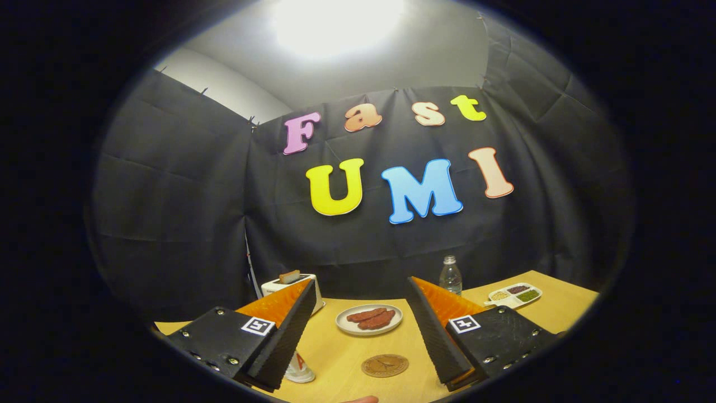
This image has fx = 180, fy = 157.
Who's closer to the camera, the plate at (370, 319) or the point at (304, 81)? the plate at (370, 319)
